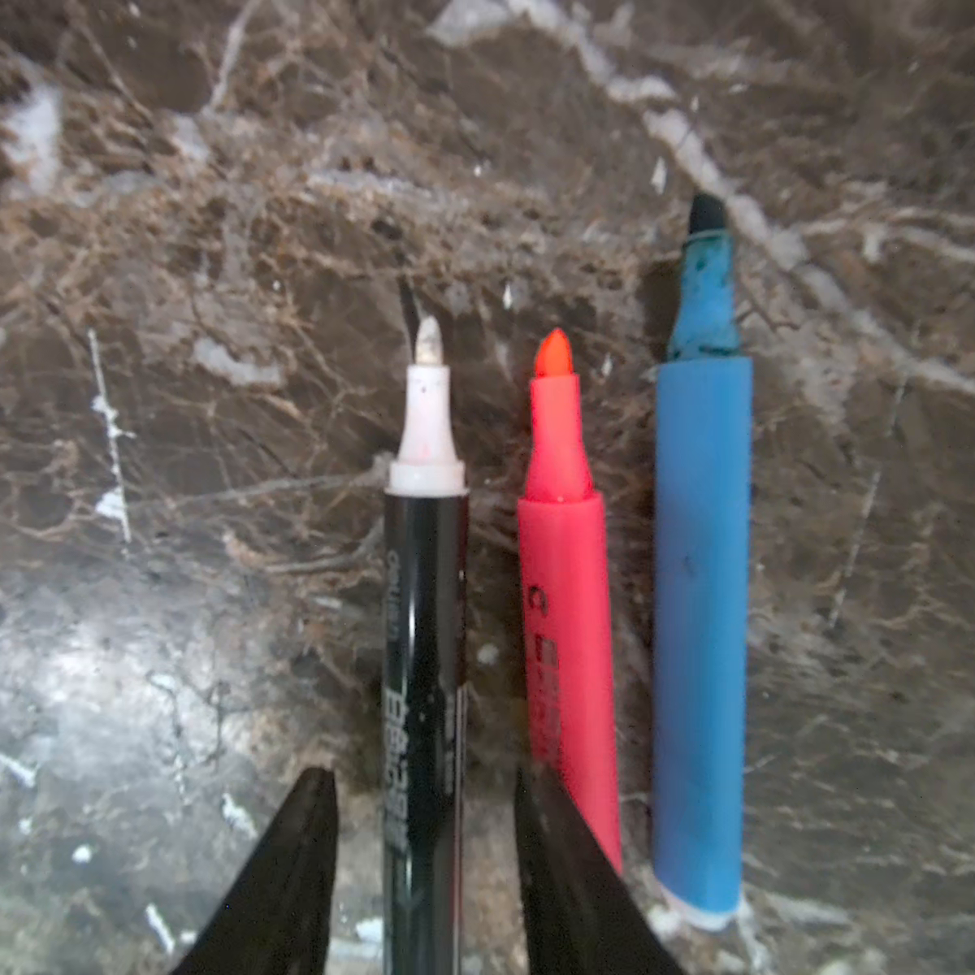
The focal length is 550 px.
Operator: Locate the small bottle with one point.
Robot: I can't tell, because I don't see any small bottle.
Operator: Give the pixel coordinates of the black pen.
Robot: (425,676)
